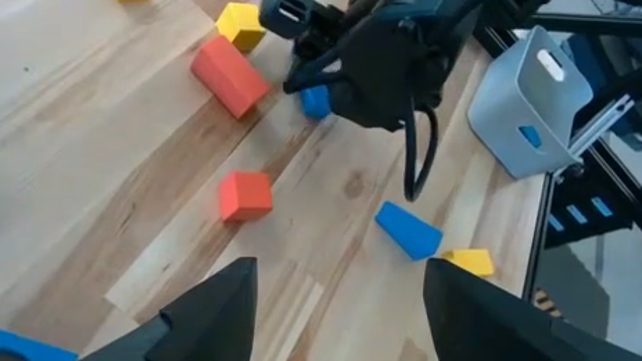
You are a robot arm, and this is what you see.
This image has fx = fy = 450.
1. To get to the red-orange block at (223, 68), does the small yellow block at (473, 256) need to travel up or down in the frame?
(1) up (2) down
1
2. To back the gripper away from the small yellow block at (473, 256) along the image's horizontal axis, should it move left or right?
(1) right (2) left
2
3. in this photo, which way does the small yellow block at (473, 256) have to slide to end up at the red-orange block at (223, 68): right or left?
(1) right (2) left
2
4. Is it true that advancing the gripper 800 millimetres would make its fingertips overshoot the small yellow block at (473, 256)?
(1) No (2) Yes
2
